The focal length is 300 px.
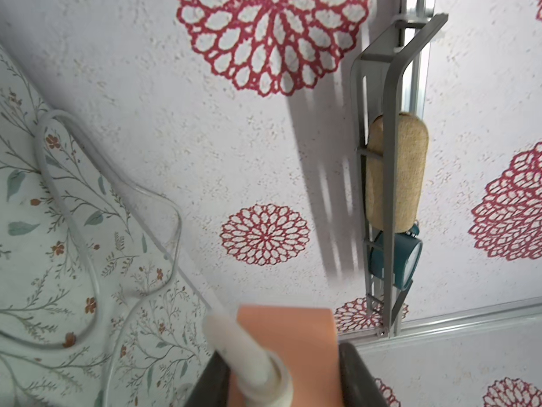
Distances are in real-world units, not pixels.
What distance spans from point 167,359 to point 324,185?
1.104 ft

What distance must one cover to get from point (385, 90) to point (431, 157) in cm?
25.1

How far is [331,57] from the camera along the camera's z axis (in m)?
0.343

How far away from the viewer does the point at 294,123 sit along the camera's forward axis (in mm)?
402

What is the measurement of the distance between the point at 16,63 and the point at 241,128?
0.246 metres

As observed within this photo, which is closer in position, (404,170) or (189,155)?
(404,170)

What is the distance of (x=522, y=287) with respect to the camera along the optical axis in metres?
0.709

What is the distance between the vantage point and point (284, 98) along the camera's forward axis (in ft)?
1.237

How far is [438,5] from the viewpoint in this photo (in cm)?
30.1

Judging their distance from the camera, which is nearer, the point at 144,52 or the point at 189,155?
the point at 144,52

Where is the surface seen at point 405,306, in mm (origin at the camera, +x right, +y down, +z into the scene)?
(353, 253, 762)

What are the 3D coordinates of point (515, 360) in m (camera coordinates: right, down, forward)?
(0.623, 0.371, 0.722)

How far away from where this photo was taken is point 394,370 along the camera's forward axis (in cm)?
78.6

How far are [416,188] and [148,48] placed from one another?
1.078ft

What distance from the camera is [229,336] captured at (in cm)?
7.6

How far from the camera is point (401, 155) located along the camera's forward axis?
0.939 ft

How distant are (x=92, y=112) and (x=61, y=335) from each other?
0.775 feet

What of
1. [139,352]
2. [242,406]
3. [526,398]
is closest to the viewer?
[242,406]

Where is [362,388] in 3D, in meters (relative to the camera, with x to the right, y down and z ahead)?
(0.022, 0.041, 0.070)

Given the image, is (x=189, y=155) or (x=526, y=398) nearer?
(x=189, y=155)

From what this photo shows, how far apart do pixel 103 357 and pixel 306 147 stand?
34.1cm

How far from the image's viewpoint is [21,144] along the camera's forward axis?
0.294 m

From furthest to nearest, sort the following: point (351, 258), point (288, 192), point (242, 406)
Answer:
point (351, 258)
point (288, 192)
point (242, 406)
